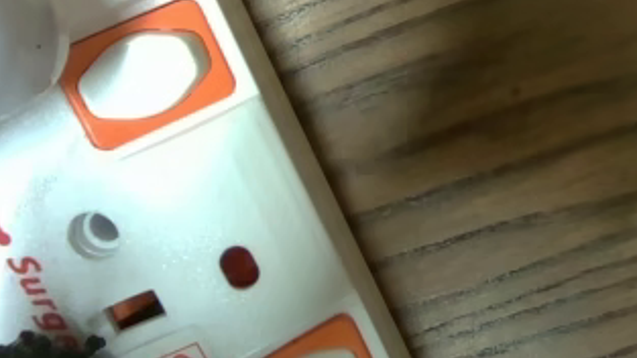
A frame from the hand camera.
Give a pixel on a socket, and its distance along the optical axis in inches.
174,226, 4 inches
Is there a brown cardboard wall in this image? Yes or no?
No.
